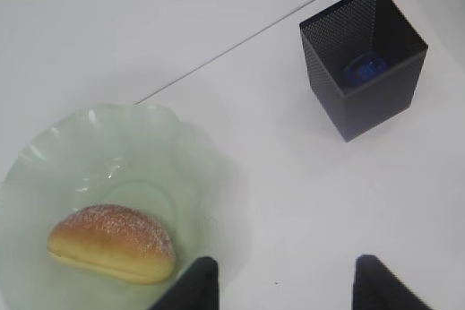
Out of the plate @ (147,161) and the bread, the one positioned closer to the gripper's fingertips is the bread.
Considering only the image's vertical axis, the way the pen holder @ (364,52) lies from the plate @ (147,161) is up.
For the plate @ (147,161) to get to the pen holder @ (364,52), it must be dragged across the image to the right.
